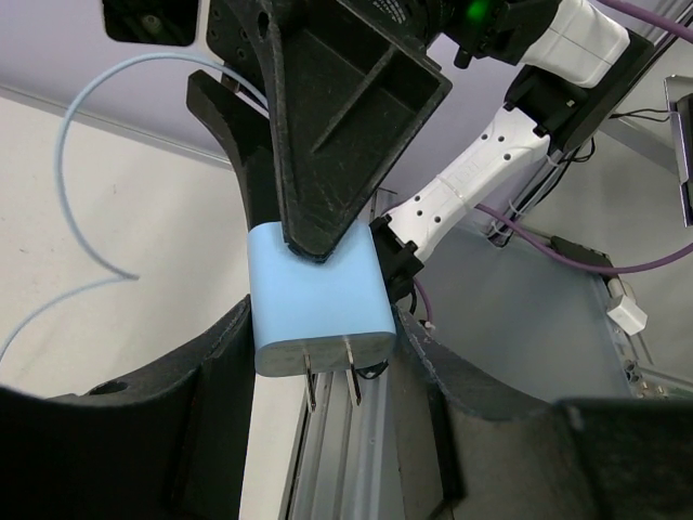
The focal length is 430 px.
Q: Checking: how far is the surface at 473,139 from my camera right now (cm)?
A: Depth: 71.8 cm.
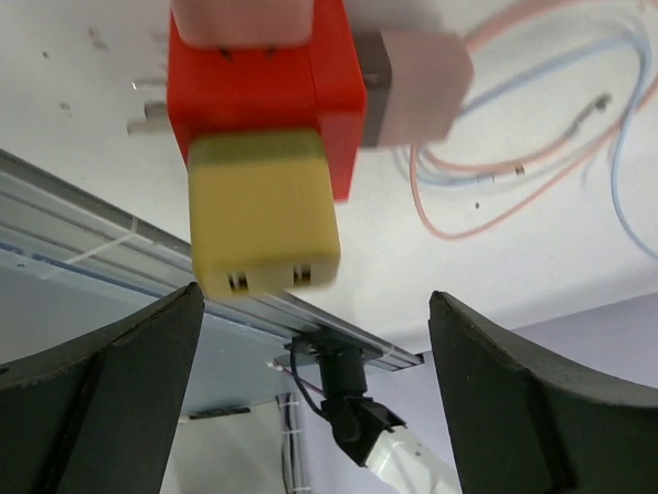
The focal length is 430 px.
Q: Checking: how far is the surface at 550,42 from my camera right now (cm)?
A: Depth: 19.2 cm.
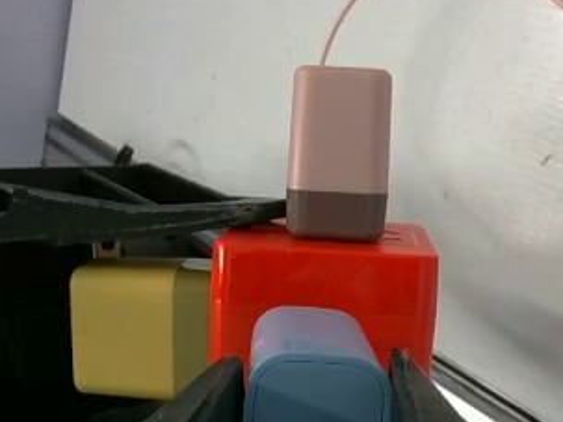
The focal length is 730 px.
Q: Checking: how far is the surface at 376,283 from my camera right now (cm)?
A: Depth: 18.4 cm.
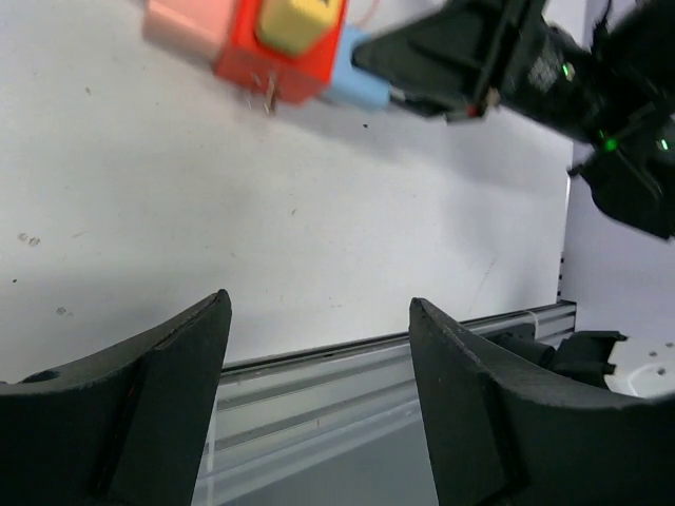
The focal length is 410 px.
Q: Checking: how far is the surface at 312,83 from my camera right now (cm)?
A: Depth: 24.2 cm.
